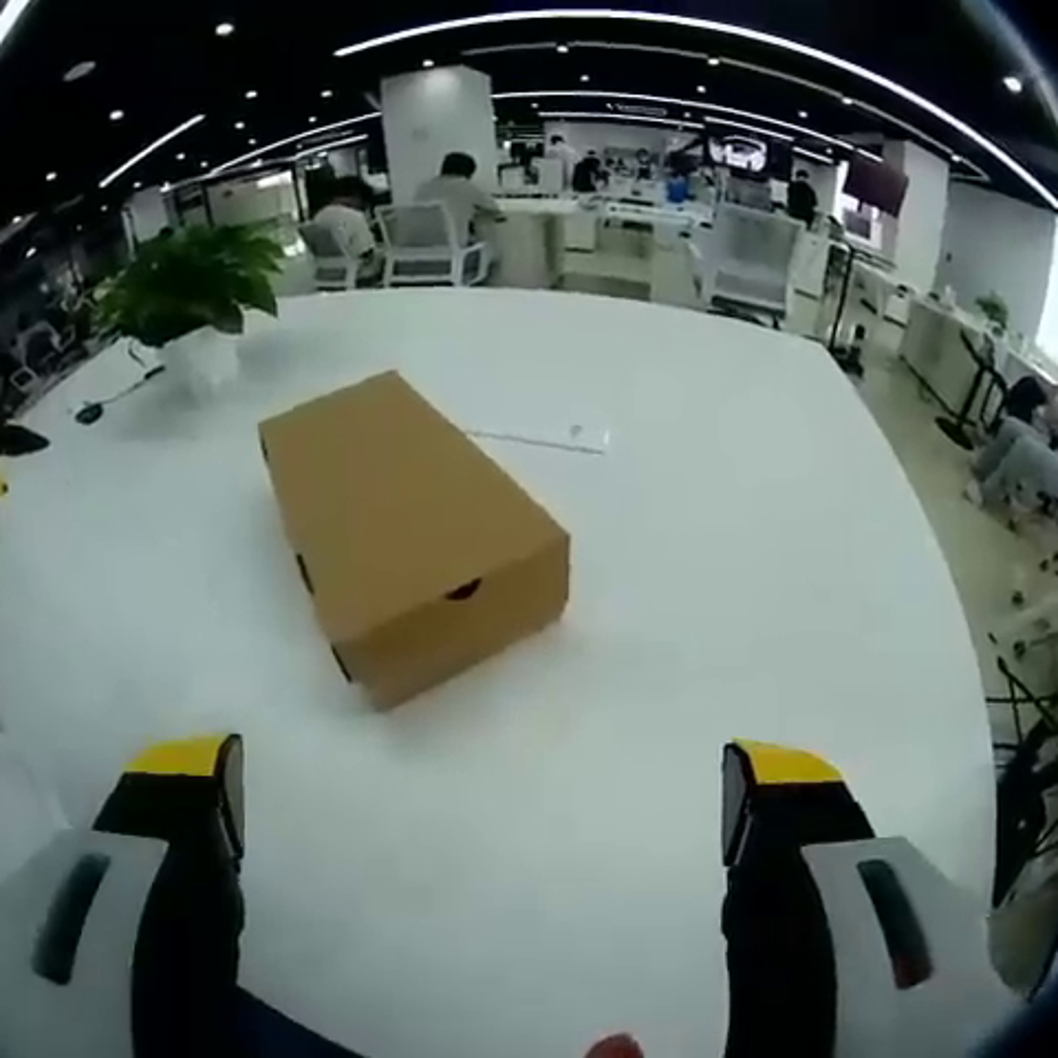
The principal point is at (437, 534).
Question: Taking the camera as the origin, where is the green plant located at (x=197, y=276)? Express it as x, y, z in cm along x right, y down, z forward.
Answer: (-43.5, -42.2, 57.2)

